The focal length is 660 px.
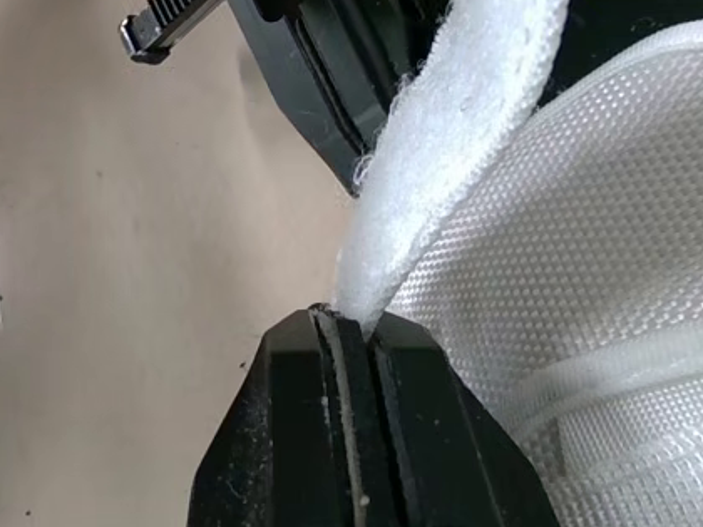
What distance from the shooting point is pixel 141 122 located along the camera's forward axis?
0.787 ft

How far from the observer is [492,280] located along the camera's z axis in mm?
105

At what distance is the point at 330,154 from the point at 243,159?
0.10 meters

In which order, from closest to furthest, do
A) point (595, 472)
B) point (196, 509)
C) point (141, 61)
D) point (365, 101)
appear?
point (196, 509) → point (595, 472) → point (365, 101) → point (141, 61)

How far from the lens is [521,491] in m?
0.06

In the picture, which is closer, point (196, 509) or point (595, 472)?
point (196, 509)

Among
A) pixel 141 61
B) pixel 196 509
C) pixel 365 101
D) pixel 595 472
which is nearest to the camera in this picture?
pixel 196 509

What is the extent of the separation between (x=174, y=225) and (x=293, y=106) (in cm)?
11.1

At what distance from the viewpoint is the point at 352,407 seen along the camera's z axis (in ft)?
0.22

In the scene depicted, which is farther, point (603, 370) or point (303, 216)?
point (303, 216)

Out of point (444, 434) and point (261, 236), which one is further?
point (261, 236)

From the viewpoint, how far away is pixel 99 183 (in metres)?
0.25

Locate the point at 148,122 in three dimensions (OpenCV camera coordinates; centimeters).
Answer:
(-7.6, -5.3, 23.9)

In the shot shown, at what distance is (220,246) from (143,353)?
4.9 centimetres

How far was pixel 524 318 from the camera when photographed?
10.0 centimetres

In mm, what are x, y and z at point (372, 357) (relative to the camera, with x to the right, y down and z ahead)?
(2, 11, 75)

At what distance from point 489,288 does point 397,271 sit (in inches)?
1.00

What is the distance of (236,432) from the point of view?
65 millimetres

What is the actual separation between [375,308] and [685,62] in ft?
0.19

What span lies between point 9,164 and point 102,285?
8.0cm

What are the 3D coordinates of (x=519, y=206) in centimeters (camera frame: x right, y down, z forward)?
(2.6, -0.9, 10.3)

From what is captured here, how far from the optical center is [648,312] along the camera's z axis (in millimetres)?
91

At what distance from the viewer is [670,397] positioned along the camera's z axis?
0.288ft
